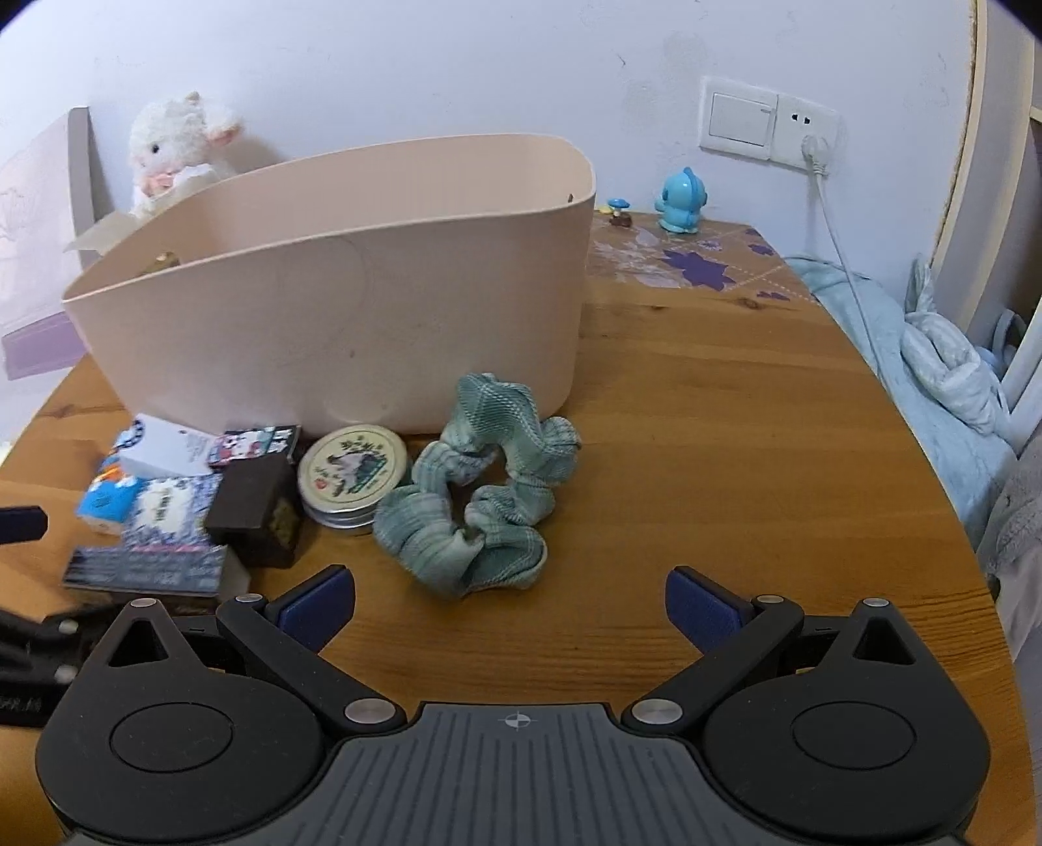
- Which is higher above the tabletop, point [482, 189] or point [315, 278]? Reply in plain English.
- The one that's higher is point [315, 278].
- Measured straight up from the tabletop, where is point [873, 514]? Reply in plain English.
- Relative to the tabletop, the height of point [873, 514] is 0.0 centimeters.
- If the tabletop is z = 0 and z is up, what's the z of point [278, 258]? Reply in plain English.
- Relative to the tabletop, the height of point [278, 258] is 11.0 centimeters.
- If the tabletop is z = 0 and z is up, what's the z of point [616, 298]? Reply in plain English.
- Relative to the tabletop, the height of point [616, 298] is 0.0 centimeters.
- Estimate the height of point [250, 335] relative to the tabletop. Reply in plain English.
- Measured up from the tabletop, point [250, 335] is at 7.6 centimeters.
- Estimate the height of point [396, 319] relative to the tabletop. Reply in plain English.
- Measured up from the tabletop, point [396, 319] is at 7.5 centimeters.
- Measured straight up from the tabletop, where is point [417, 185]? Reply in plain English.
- Measured up from the tabletop, point [417, 185] is at 8.2 centimeters.
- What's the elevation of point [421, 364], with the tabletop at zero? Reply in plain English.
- Measured up from the tabletop, point [421, 364] is at 5.1 centimeters.
